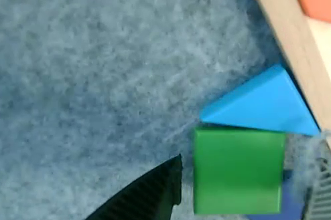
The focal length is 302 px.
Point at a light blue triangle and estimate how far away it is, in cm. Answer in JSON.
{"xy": [262, 105], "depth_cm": 11.1}
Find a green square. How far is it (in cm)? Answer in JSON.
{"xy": [238, 170], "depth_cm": 12.0}
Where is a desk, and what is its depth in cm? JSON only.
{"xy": [79, 57], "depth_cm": 10.6}
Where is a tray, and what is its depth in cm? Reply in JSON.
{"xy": [287, 31], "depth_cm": 9.5}
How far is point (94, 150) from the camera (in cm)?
12.9
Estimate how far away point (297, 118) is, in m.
0.114
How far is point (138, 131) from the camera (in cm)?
12.4
